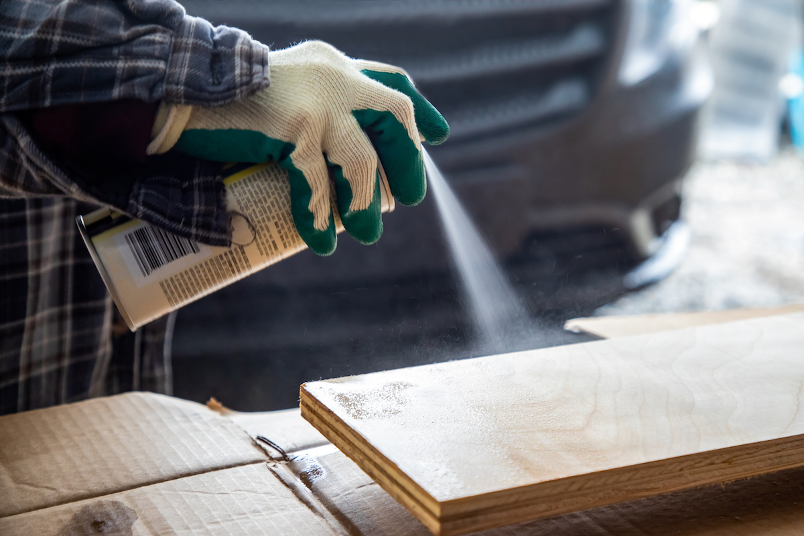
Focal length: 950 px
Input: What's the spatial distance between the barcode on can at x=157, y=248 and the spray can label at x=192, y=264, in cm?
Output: 2 centimetres
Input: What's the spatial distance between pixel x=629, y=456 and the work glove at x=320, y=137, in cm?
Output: 25 centimetres
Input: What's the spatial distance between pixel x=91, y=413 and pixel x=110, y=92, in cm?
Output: 21 centimetres
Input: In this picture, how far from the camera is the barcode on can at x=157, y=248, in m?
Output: 0.56 metres
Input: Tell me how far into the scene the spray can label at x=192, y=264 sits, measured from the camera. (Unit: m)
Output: 0.56 metres
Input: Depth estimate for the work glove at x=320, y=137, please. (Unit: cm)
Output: 55 centimetres
